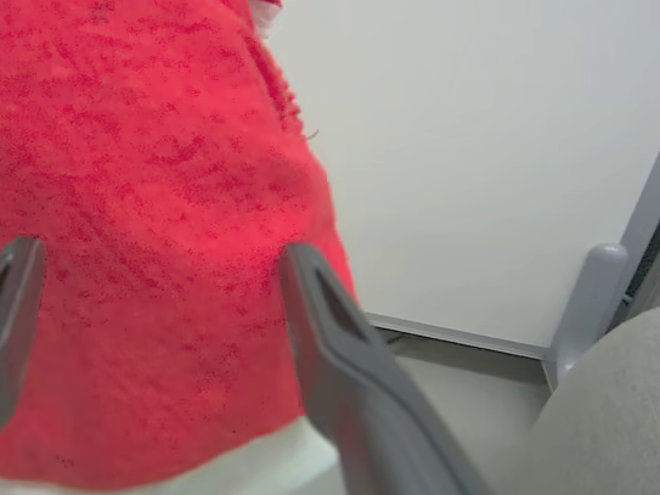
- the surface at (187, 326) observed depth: 10.1 centimeters.
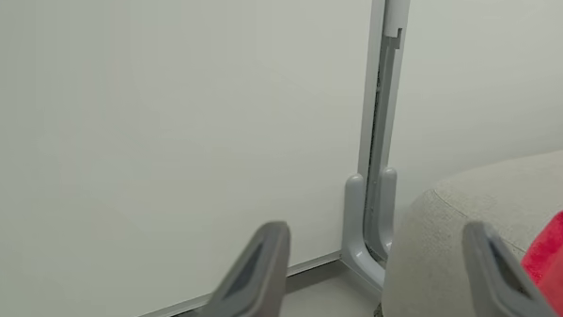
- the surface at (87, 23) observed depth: 58.9 centimeters.
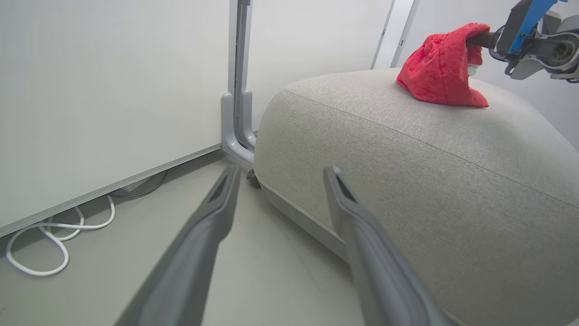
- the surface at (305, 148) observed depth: 39.4 centimeters.
